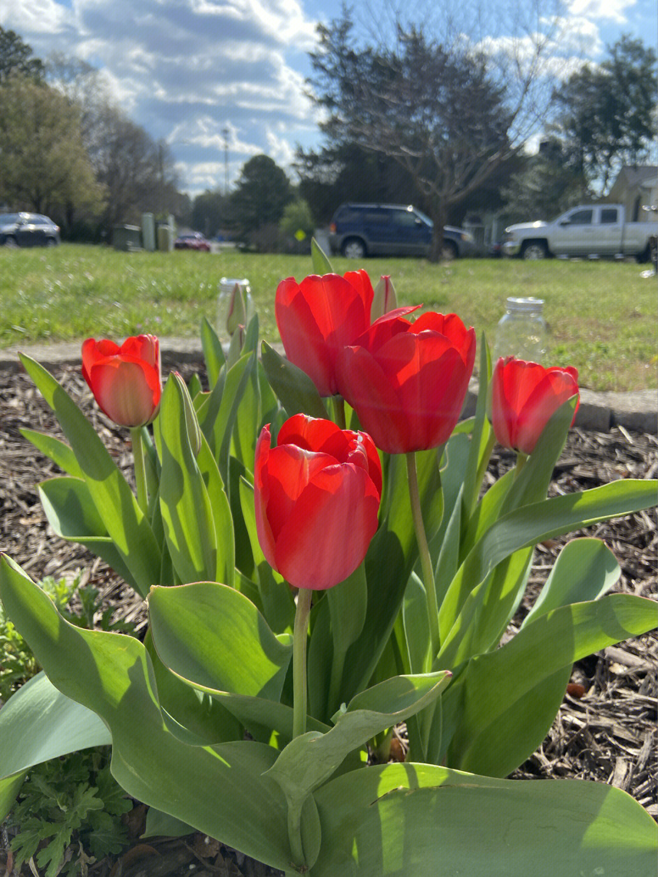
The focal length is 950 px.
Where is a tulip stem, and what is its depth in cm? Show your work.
Position in the image: (424, 554)
Edge pixels: (410, 453), (433, 660)
Size in pixels = √((433 - 410)² + (660 - 453)²) = 208 px
Real size ≈ 13.0 cm
Distance = focal length · real size / size in pixels = 950 · 13.0 / 208 = 59.4 cm
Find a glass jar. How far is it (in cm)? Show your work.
Position in the image: (522, 330)
Edge pixels: (516, 357), (530, 298)
Size in pixels = √((530 - 516)² + (357 - 298)²) = 61 px
Real size ≈ 10.1 cm
Distance = focal length · real size / size in pixels = 950 · 10.1 / 61 = 157.3 cm
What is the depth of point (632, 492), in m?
0.585
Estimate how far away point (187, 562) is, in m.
0.649
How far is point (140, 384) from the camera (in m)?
0.713
